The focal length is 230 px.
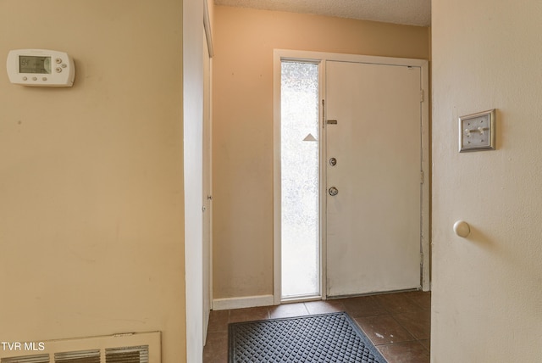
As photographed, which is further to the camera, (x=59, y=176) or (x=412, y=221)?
(x=412, y=221)

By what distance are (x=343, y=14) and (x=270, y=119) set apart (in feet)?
3.67

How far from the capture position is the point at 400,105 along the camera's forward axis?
2111mm

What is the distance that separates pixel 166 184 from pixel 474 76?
3.55 feet

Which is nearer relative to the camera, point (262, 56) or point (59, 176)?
point (59, 176)

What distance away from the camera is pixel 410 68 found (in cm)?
213

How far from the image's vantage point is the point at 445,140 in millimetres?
875

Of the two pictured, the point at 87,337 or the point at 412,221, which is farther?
the point at 412,221

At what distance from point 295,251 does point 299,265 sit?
5.3 inches

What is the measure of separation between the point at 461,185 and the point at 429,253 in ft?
5.70

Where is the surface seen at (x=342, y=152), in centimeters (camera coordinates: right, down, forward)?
(64, -26, 204)

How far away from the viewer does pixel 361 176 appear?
2076 mm

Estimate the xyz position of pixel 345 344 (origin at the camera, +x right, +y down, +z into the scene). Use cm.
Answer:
(48, 106, 148)

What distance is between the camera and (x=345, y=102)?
2029 mm

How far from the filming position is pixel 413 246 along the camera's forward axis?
7.09ft

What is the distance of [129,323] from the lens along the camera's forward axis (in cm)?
73

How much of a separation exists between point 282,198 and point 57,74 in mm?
1597

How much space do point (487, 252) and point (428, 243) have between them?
168cm

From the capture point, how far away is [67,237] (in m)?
0.71

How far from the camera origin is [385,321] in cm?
172

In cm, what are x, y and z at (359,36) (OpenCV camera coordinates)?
(80, -131, 205)
